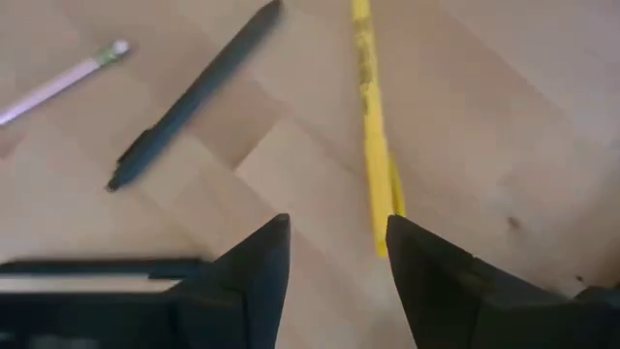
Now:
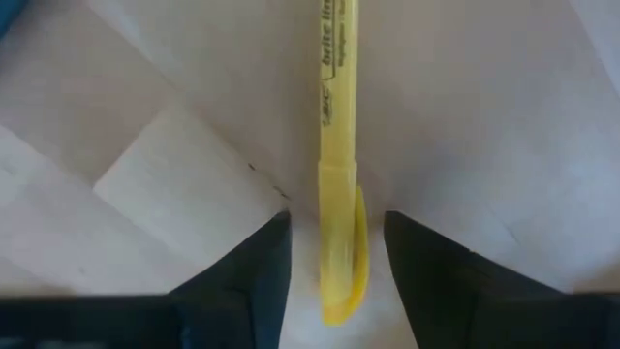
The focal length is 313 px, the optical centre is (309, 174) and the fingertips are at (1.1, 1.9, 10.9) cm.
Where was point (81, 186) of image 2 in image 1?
[228, 171]
